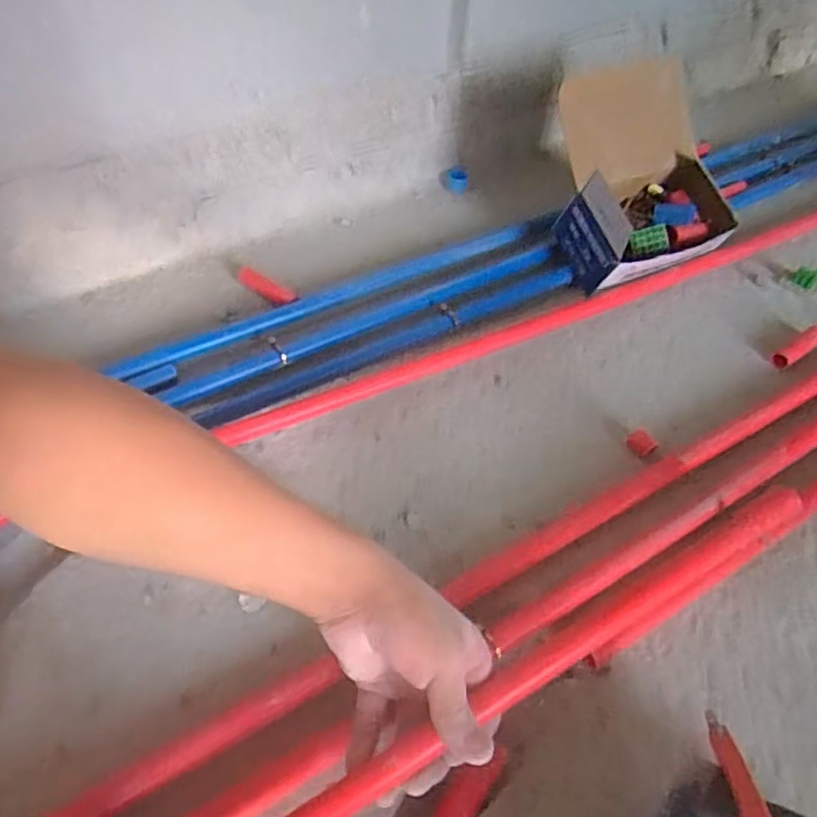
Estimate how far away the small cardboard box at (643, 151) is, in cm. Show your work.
Edges: (587, 69), (659, 271)
Actual span ≈ 24.1 cm
Apparent span = √((659 − 587)² + (271 − 69)²) = 214 px
Focal length ≈ 670 px
Distance = focal length × actual span ÷ apparent span = 670 × 24.1 ÷ 214 = 75.5 cm
